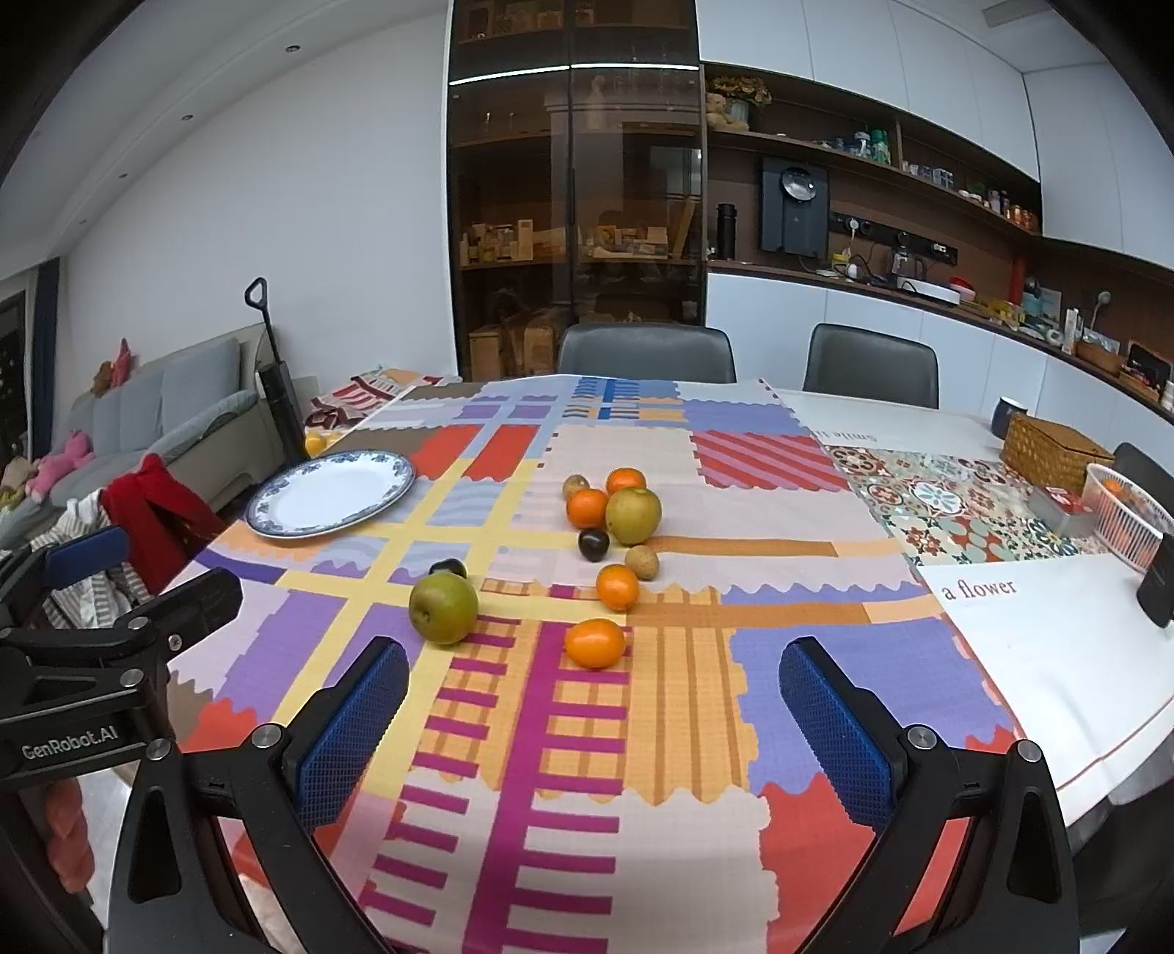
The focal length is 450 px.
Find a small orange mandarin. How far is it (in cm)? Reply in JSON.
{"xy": [593, 643], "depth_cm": 26.7}
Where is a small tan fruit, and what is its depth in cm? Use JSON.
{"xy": [642, 561], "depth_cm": 34.3}
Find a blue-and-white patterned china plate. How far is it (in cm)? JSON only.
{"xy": [323, 494], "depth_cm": 47.0}
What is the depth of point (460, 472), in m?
0.522
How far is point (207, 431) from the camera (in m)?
1.396
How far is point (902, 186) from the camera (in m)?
1.155
